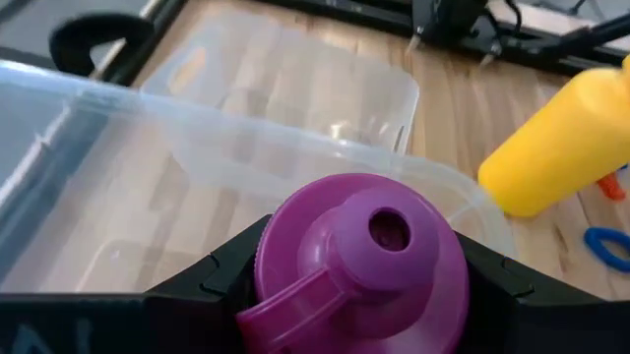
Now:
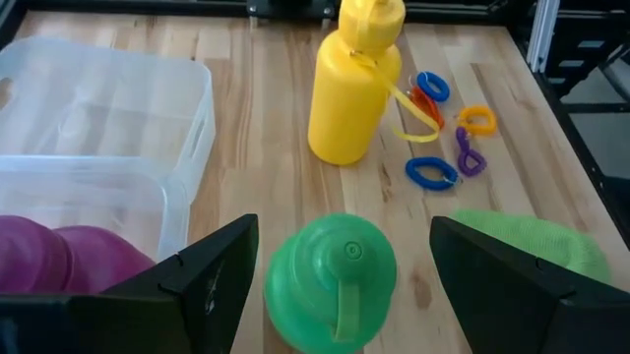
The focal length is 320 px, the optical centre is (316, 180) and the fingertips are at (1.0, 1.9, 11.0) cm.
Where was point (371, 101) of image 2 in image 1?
[619, 153]
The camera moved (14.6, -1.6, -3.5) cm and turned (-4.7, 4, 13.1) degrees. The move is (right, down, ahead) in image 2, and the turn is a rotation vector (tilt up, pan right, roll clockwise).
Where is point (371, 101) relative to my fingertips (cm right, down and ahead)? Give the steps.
Match in image 1: (619, 153)
Lens distortion: small
With the camera's turn undone = (619, 153) rotated by (4.7, -4, -13.1) degrees = (568, 66)
Parallax in x = 568 - 371 = 197 px
Pixels from centre = 568 - 316 = 252 px
Depth = (focal length * move right - pixels from centre * move ahead) / parallax = (320 * 14.6 - 252 * (-3.5)) / 197 = (4672 - (-882)) / 197 = 5554 / 197 = 28.2 cm
Right of the camera = (x - centre x) * depth / focal length = (371 - 316) * 28.2 / 320 = 4.8 cm
Down from the camera = (y - centre y) * depth / focal length = (101 - 180) * 28.2 / 320 = -7.0 cm
Offset = (right, down, depth) - fingertips = (4.8, -7.0, 28.2) - (1.0, 1.9, 11.0) = (3.8, -8.9, 17.2) cm
Between the fingers? no
